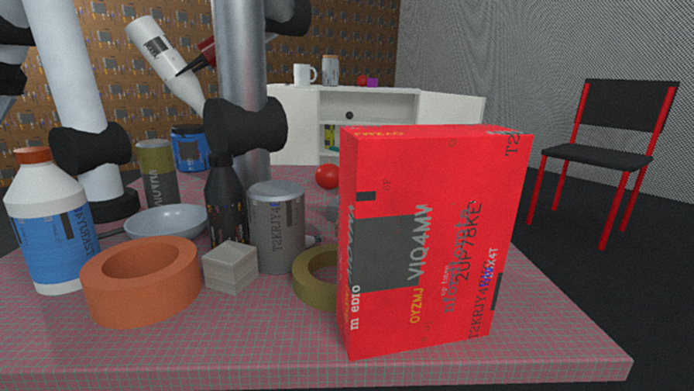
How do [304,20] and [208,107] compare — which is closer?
[208,107]

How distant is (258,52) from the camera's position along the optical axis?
1.527 ft

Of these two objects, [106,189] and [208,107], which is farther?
[106,189]

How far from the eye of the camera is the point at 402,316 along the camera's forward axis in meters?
0.306

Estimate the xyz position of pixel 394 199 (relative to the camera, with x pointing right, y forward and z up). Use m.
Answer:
(0.037, 0.260, -0.003)

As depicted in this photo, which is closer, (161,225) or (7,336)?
(7,336)

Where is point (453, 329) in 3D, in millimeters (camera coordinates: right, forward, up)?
(106, 329, -133)

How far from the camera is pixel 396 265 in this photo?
0.284 m

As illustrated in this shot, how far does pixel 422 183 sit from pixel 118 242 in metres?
0.483

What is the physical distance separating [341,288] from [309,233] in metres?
0.238

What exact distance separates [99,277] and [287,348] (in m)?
0.209

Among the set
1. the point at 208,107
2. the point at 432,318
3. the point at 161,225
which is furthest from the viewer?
the point at 161,225

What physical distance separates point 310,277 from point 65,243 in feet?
0.917

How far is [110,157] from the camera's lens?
554 mm

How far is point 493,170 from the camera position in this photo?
274 mm

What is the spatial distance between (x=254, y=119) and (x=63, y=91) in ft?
0.985

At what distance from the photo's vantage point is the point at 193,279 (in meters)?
0.381

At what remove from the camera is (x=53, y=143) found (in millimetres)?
529

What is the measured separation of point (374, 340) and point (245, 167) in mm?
325

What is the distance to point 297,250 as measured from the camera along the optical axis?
435mm

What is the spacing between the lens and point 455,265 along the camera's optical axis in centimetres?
30.0

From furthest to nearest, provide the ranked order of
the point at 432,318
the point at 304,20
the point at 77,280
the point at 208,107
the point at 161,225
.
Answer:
the point at 304,20 → the point at 161,225 → the point at 208,107 → the point at 77,280 → the point at 432,318

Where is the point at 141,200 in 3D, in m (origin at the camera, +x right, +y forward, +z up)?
(-0.411, 0.662, -0.010)
